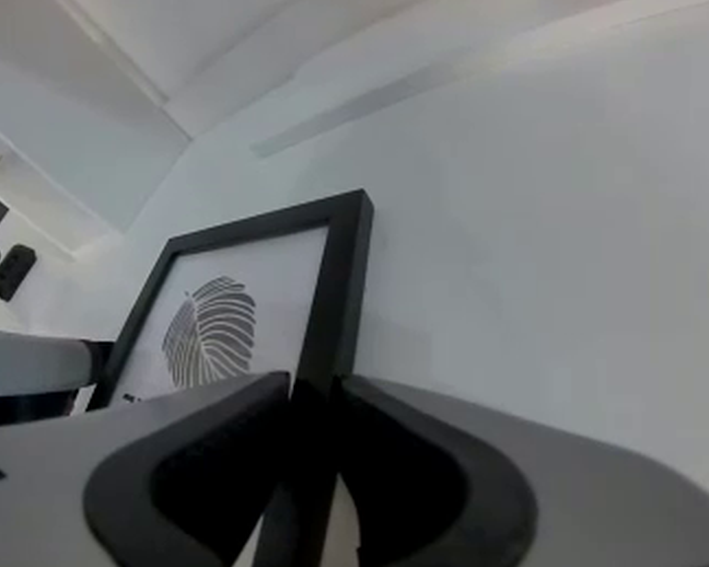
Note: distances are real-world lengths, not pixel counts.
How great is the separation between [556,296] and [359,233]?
0.258 ft

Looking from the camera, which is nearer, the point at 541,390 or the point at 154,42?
the point at 541,390

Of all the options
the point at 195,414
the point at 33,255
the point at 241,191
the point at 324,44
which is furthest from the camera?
the point at 33,255

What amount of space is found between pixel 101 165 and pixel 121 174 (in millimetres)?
33

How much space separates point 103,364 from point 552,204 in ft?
0.744

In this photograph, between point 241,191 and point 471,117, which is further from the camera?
point 241,191

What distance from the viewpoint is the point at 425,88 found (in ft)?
0.644

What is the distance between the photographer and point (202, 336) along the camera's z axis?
146 millimetres

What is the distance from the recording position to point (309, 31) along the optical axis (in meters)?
0.333

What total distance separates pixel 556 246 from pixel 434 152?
0.085 metres

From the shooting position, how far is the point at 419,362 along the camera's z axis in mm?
113

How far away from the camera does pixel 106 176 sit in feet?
1.274

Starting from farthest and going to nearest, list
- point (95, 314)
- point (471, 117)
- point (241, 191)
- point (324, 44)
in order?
point (324, 44), point (95, 314), point (241, 191), point (471, 117)

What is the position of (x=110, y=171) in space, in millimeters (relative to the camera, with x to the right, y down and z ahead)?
(-363, -154, 395)

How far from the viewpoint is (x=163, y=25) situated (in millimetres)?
346

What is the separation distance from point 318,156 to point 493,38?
0.144 meters

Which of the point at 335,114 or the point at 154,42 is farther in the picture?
the point at 154,42

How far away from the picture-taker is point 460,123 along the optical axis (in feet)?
0.532

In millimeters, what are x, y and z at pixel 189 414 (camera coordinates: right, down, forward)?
(-41, 35, 78)

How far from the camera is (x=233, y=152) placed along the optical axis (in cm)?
33.6

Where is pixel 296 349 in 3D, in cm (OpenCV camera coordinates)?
(-2.2, 2.6, 12.8)

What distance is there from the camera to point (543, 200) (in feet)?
0.383
